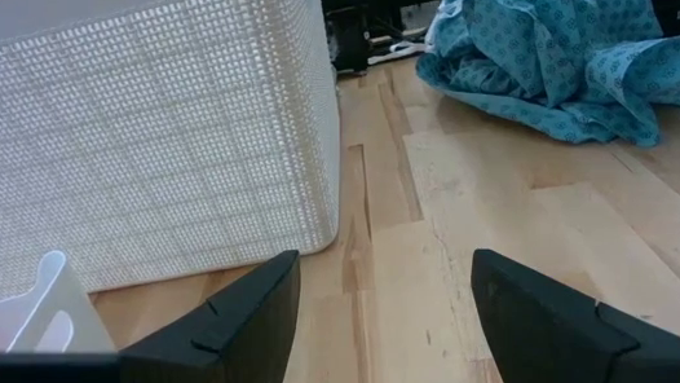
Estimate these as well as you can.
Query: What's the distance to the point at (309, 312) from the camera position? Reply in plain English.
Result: The estimated depth of the point at (309, 312) from the camera is 28.0cm.
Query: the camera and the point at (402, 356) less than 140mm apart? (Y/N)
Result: N
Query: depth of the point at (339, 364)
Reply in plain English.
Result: The depth of the point at (339, 364) is 24.2cm.
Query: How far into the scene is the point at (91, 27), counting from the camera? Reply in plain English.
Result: The camera is separated from the point at (91, 27) by 22.6cm.
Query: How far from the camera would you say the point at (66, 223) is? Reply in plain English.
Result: In this image, the depth of the point at (66, 223) is roughly 29.8cm.
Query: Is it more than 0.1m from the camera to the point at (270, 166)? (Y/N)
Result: Y
